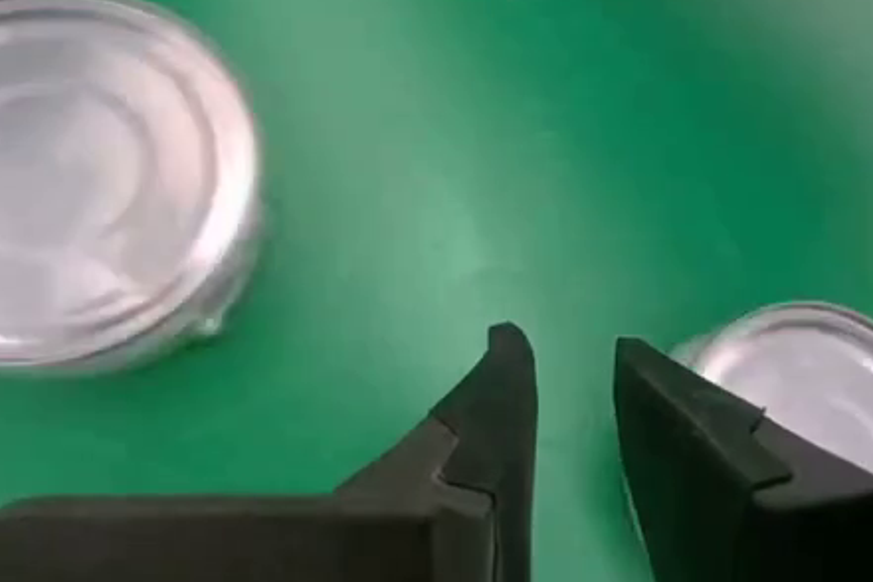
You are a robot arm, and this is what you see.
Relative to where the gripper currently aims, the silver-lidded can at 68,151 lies 10.7 cm to the left and 2.8 cm up.
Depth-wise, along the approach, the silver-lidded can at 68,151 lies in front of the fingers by 4.1 cm.
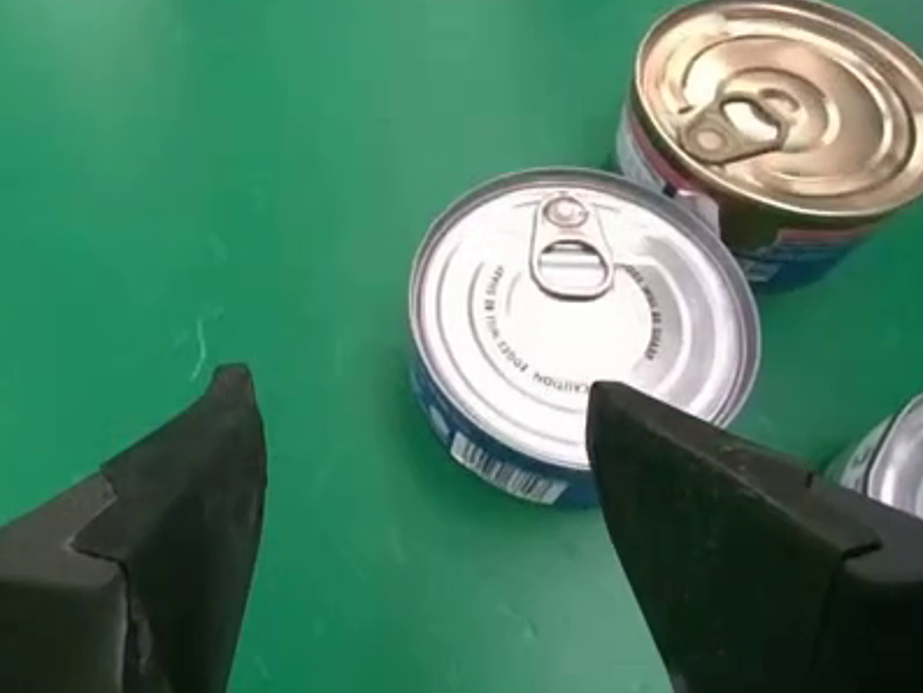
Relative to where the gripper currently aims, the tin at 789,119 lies 10.8 cm to the right and 2.4 cm up.
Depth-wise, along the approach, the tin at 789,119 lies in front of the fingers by 11.5 cm.
